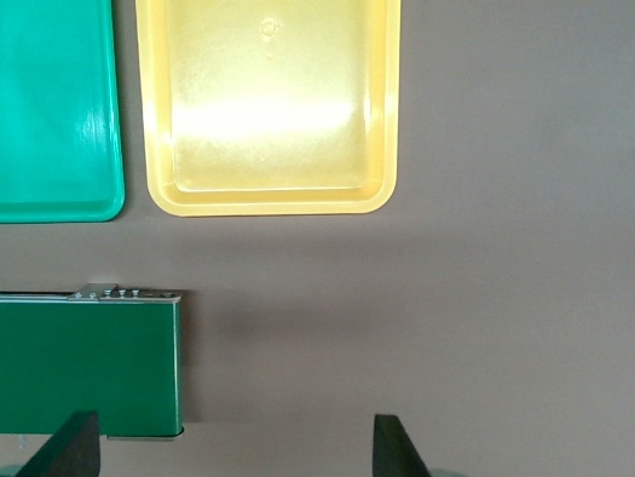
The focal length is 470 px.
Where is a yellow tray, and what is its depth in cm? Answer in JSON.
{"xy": [270, 59], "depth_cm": 49.7}
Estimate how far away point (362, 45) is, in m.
0.49
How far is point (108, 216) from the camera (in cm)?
50.8
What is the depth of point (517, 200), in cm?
52.3
